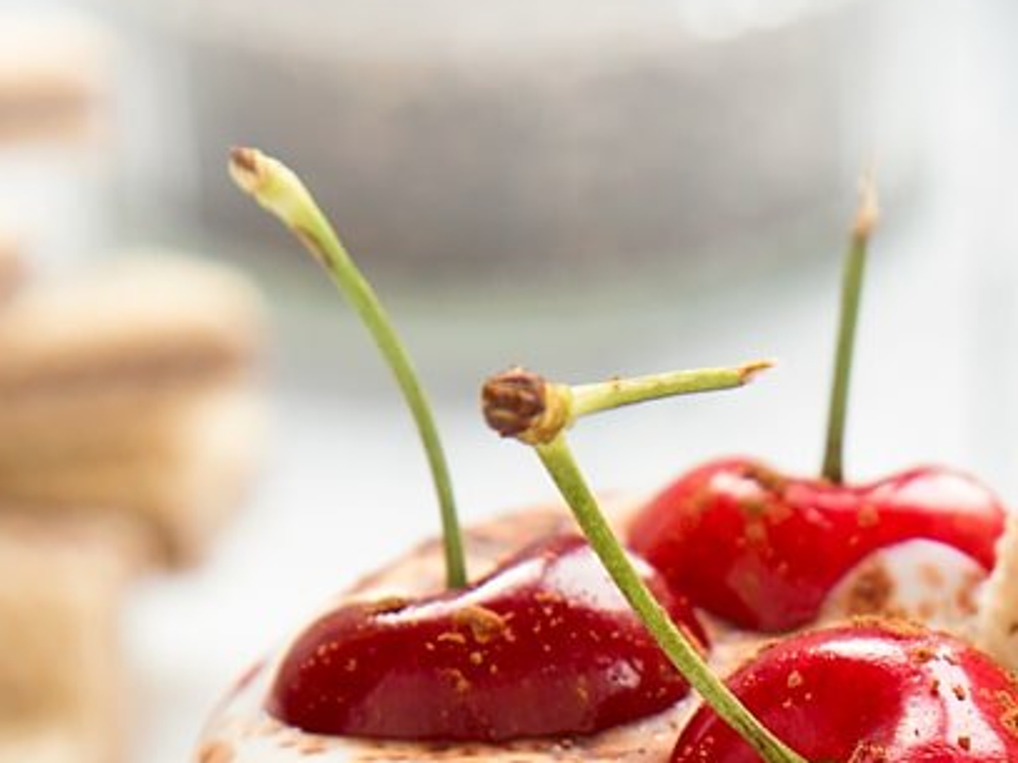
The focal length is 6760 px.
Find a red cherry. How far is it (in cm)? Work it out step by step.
Location: (483, 656)
Edge pixels: (273, 684), (699, 631)
Size in the image = √((699 - 273)² + (684 - 631)²) = 429 px
True size ≈ 2.4 cm
Depth = focal length · true size / size in the image = 6760 · 2.4 / 429 = 37.8 cm
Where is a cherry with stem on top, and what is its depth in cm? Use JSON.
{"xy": [836, 731], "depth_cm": 36.1}
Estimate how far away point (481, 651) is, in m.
0.38
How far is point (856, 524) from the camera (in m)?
0.39
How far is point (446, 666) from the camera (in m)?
0.38
